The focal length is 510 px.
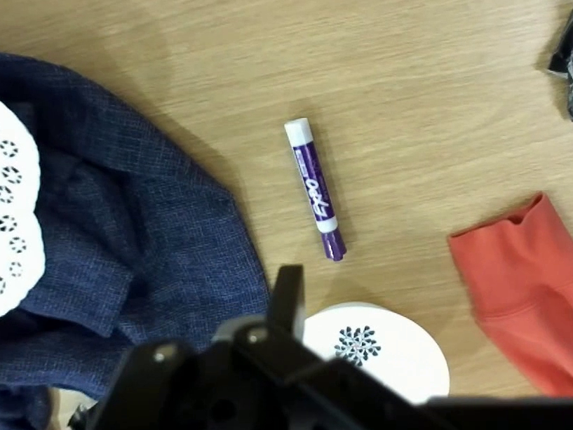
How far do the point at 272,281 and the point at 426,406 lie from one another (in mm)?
365

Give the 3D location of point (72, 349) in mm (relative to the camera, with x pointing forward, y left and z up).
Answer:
(448, 176, -112)

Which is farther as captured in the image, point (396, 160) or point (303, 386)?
point (396, 160)

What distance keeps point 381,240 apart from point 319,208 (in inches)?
2.52

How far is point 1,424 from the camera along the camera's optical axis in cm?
48.7

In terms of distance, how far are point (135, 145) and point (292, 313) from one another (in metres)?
0.31

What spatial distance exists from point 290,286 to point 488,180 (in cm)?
31.3

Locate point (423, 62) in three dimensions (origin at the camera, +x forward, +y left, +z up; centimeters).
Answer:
(38.1, -10.4, 11.5)

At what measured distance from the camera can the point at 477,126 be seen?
0.39 m

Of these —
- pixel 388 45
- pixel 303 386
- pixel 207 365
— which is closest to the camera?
pixel 303 386

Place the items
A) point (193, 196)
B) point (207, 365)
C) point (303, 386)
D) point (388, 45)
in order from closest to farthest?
1. point (303, 386)
2. point (207, 365)
3. point (388, 45)
4. point (193, 196)

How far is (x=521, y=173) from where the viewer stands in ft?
1.31

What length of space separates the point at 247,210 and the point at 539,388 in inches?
11.99

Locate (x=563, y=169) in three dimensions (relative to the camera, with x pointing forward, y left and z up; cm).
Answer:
(39.3, -22.3, 3.7)

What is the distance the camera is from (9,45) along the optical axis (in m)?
0.42

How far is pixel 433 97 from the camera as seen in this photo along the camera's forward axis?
15.30 inches

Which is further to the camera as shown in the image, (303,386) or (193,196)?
(193,196)

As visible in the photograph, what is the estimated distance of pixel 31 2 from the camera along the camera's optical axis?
1.329 ft

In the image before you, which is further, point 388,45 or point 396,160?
point 396,160

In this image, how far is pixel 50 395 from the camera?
1.684 feet

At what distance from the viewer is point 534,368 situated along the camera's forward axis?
0.43m

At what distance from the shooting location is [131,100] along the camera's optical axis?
419 mm

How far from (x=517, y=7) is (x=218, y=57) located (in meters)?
0.22
